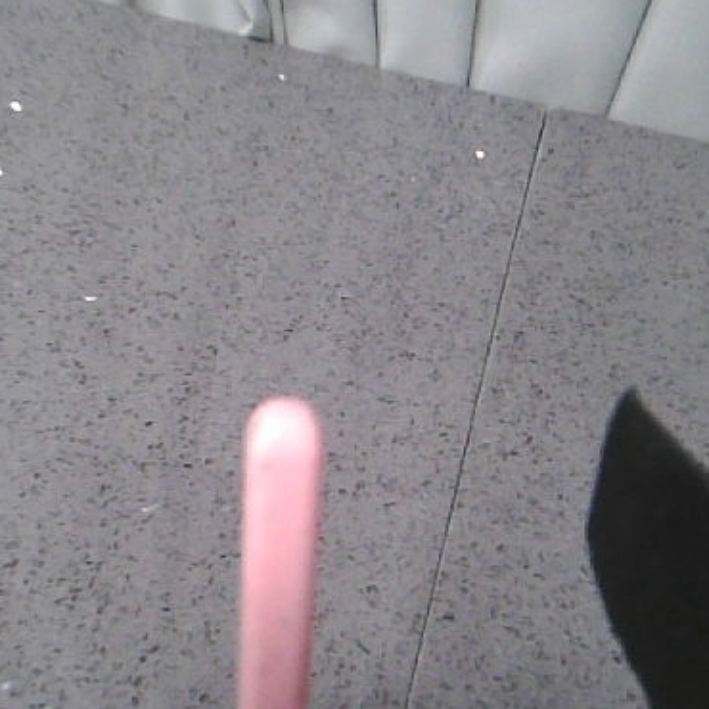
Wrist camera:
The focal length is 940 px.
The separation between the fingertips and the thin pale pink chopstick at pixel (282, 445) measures 0.026 m.
